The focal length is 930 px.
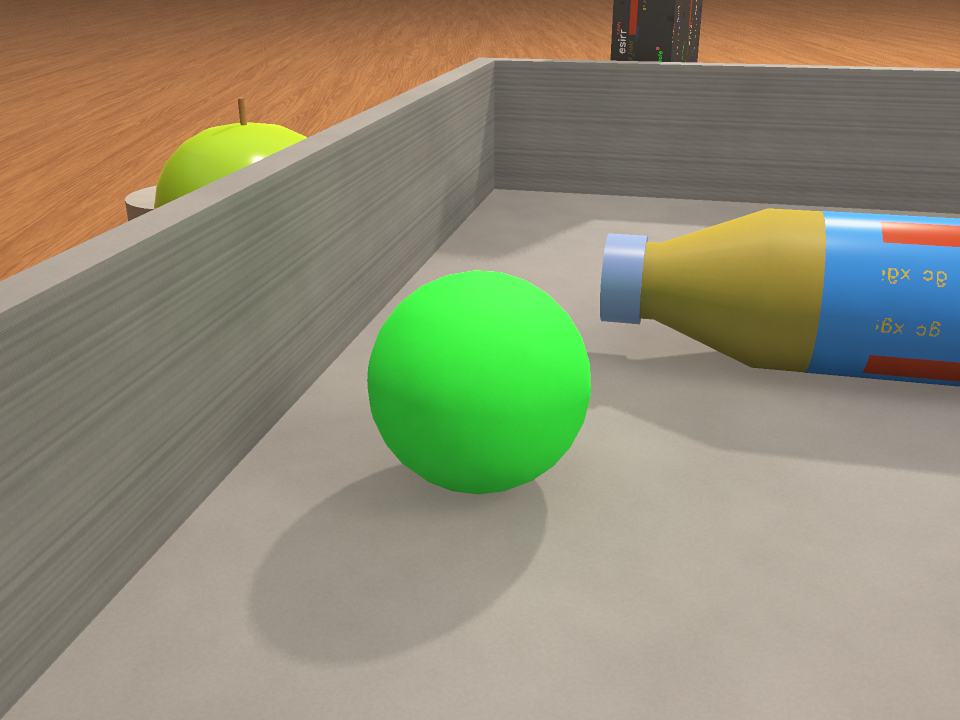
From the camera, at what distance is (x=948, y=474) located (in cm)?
25.1

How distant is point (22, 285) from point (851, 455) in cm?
21.2

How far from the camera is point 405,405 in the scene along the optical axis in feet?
0.712

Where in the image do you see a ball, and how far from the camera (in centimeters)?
(479, 382), 21.1 centimeters

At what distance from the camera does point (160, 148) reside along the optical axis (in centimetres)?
67.3

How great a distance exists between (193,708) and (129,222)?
0.109 m

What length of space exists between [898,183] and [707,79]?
0.115m

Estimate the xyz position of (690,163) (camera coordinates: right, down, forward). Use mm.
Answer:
(116, -108, 514)

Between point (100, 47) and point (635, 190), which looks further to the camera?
point (100, 47)

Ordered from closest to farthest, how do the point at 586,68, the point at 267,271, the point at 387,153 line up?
the point at 267,271 < the point at 387,153 < the point at 586,68

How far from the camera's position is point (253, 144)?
1.145ft

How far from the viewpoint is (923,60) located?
1163 mm

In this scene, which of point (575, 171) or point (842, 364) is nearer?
point (842, 364)

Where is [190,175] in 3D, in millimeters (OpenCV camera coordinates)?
(-107, -68, 345)

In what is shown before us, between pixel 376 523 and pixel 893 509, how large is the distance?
0.426ft

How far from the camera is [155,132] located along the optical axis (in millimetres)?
730

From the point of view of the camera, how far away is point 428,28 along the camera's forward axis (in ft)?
5.346

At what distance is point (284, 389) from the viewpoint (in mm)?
282
